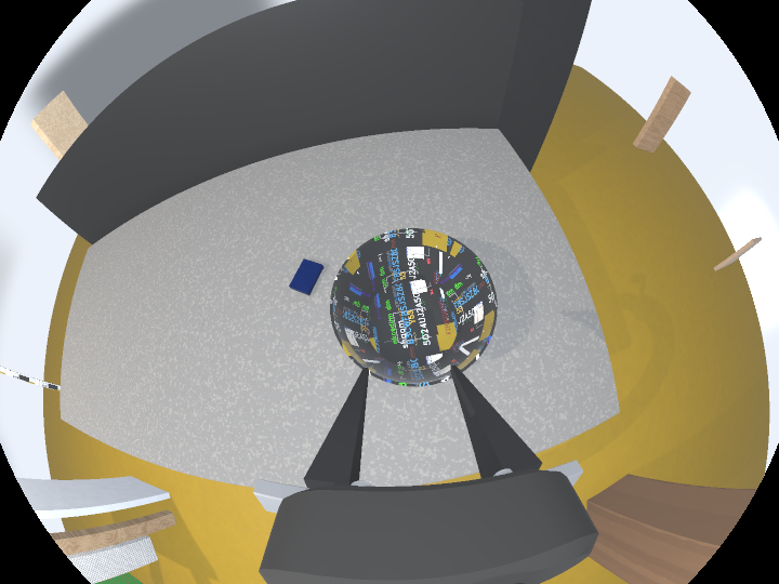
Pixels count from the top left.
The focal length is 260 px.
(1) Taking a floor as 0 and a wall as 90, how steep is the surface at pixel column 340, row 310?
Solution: about 79°
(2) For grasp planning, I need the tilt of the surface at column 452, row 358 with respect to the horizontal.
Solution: about 70°
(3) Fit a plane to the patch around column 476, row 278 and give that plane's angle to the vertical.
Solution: about 12°
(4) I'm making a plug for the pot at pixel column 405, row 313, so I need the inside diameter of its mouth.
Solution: about 19.1 centimetres
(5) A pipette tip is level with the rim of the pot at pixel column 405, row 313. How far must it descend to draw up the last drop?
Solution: about 9.2 centimetres
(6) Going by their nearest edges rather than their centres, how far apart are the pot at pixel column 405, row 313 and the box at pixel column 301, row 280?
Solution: about 8.7 centimetres
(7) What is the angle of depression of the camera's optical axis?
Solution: about 67°
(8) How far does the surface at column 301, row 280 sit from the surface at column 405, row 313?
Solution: about 17.6 centimetres
